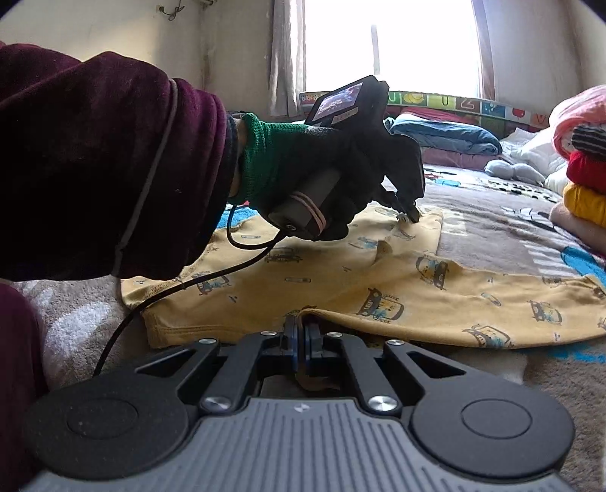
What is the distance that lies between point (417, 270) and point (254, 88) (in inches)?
86.16

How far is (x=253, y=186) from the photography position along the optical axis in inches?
7.98

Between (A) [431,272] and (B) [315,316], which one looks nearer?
(B) [315,316]

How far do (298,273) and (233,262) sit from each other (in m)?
0.064

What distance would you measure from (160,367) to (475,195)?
24.42 inches

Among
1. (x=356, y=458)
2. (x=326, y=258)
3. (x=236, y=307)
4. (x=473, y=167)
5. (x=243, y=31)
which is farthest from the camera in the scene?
(x=243, y=31)

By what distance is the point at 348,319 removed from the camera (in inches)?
5.64

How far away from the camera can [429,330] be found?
0.141m

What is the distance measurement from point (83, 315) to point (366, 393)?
238 millimetres

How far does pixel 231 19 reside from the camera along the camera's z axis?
5.628 feet

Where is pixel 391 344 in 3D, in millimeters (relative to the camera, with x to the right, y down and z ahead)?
(32, 31, 90)

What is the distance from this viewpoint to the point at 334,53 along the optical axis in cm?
165.2

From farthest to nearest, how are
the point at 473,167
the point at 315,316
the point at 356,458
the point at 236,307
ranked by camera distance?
1. the point at 473,167
2. the point at 236,307
3. the point at 315,316
4. the point at 356,458

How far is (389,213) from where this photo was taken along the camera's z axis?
1.257 ft

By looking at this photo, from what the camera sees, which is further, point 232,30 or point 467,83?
point 232,30

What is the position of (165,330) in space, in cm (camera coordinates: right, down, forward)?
(-8.8, 4.9, 16.5)

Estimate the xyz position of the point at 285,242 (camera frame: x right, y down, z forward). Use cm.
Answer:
(-1.5, -1.4, 29.1)

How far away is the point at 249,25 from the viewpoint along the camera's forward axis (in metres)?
1.666

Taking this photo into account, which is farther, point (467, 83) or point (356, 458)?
point (467, 83)

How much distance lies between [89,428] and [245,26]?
2528mm

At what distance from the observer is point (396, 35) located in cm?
143.5

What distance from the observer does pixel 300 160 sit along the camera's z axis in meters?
0.214

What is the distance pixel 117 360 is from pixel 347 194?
0.227 meters
